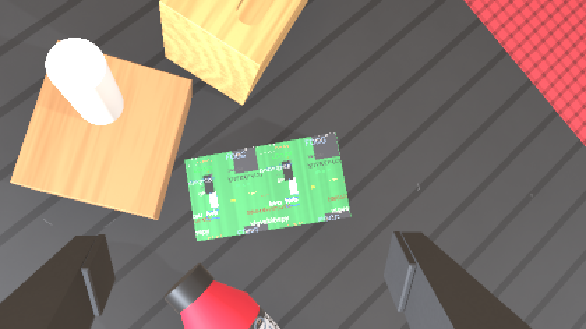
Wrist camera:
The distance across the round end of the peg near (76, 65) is 26 mm.
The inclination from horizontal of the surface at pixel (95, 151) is 0 degrees.
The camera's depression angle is 73 degrees.
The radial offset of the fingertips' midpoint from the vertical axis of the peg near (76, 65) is 106 mm.
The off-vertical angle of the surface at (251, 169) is 74 degrees.
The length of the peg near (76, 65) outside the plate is 55 mm.
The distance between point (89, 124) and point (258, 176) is 109 mm.
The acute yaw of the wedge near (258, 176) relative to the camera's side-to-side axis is 10 degrees.
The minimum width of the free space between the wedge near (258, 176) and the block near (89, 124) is 6 mm.
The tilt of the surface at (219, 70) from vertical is 0 degrees.
